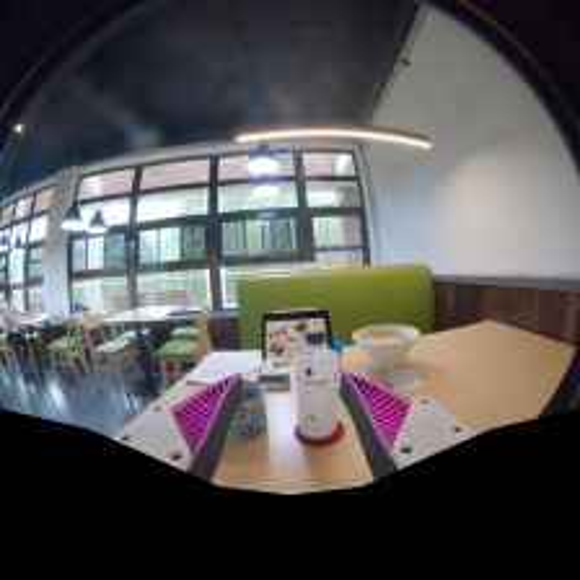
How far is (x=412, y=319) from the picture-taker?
4.915 ft

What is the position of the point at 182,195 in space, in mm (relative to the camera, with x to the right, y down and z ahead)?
(-1639, -1404, 2916)

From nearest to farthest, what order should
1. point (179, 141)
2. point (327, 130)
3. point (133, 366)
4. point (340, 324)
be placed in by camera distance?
point (327, 130) < point (340, 324) < point (133, 366) < point (179, 141)

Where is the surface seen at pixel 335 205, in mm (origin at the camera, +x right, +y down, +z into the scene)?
(723, -1367, 3515)

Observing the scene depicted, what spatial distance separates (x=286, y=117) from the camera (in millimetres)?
2563

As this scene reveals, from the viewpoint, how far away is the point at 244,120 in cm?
251.4

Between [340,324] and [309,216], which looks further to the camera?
[309,216]

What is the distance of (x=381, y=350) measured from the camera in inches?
22.31

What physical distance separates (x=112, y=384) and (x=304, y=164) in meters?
4.127

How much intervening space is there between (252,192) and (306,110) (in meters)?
1.533

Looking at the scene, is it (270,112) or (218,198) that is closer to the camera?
(270,112)

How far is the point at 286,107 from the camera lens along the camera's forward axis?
231.2 cm

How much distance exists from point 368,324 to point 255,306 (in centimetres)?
76.4

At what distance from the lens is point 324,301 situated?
4.691 feet

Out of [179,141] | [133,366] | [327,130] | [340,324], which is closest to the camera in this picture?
[327,130]

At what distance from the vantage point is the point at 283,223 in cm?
334.6

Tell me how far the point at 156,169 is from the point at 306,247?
277.9 centimetres

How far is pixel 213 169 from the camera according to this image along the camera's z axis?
3.010 m

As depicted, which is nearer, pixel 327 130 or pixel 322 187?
pixel 327 130

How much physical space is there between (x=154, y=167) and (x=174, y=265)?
1.715 metres

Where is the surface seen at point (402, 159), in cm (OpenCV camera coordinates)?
(126.1, -146.9, 202.0)

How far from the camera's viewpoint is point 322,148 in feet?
10.946

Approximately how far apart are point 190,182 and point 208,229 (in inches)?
33.15
